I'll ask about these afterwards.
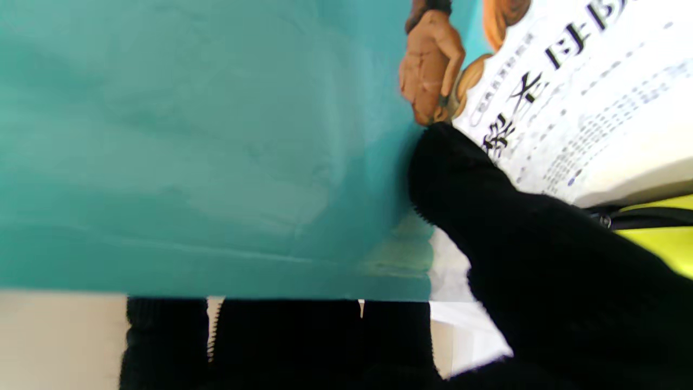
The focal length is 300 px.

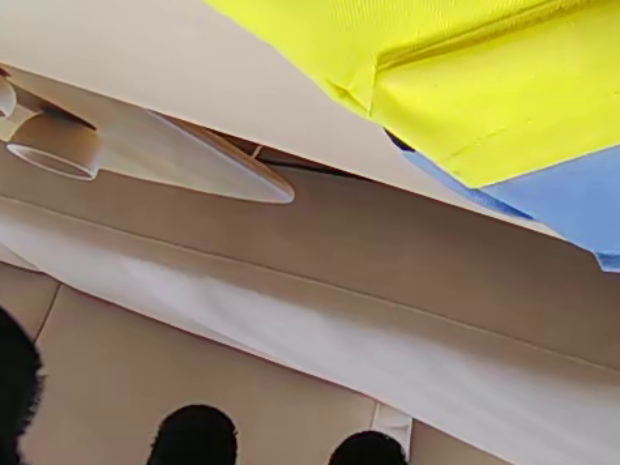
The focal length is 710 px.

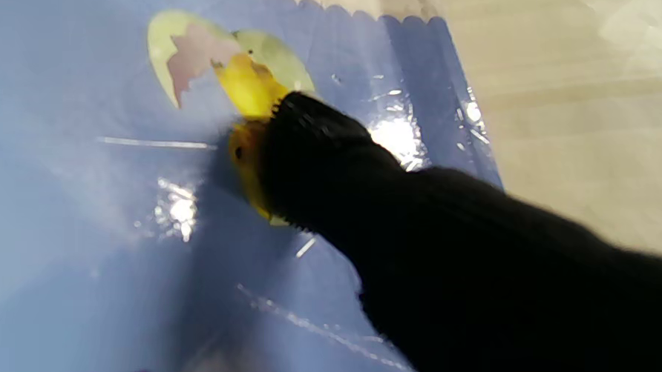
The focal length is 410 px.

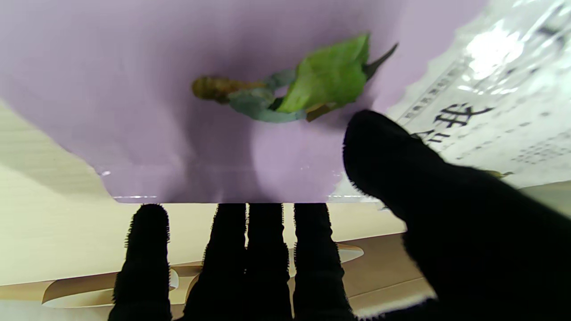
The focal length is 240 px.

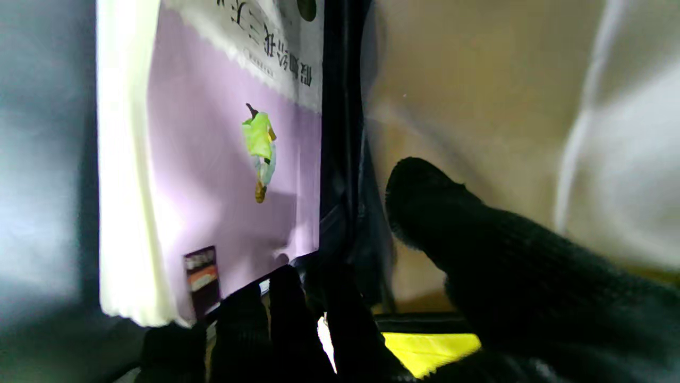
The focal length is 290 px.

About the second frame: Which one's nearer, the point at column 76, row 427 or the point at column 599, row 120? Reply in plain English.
Of the point at column 76, row 427 and the point at column 599, row 120, the lower depth value goes to the point at column 599, row 120.

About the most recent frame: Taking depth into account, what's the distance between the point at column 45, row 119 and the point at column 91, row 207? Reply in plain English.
The point at column 45, row 119 and the point at column 91, row 207 are 3.6 cm apart.

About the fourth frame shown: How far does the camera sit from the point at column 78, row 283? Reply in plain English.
The distance from the camera to the point at column 78, row 283 is 40.7 cm.

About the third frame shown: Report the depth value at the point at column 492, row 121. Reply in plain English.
The distance from the camera to the point at column 492, row 121 is 51.9 cm.

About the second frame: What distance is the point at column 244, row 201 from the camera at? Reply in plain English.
The point at column 244, row 201 appears at a camera distance of 70.7 cm.

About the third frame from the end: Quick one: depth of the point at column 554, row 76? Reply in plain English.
The distance from the camera to the point at column 554, row 76 is 52.7 cm.

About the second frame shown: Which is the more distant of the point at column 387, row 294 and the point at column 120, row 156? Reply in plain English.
From the camera's viewpoint, the farther of the point at column 387, row 294 and the point at column 120, row 156 is the point at column 120, row 156.

